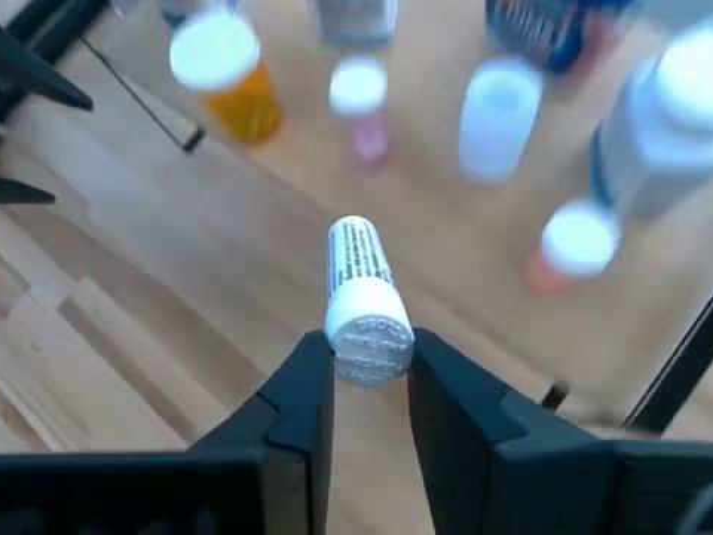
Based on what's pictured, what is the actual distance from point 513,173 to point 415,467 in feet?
0.758

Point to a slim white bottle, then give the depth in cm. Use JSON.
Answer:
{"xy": [360, 290], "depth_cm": 10.9}

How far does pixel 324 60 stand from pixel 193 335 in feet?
0.838

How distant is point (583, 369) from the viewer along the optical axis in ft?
0.781

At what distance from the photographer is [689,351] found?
0.206 meters

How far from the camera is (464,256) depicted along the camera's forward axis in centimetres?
25.9

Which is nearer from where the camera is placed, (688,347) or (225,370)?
(688,347)

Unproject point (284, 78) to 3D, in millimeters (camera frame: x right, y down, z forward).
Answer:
(-46, -119, 301)

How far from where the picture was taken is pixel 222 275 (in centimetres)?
43.0

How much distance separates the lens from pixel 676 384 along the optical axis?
203 mm

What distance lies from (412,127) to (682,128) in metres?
0.134

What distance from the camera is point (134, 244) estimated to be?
0.449 metres

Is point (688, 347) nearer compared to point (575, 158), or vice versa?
point (688, 347)

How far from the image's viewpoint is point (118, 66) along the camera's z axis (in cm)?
32.7

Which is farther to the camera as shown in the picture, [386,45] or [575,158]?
[386,45]

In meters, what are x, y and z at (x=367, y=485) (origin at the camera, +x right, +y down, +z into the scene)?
(0.008, 0.167, 0.369)

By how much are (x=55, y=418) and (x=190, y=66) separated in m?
0.350

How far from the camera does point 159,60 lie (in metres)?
0.318
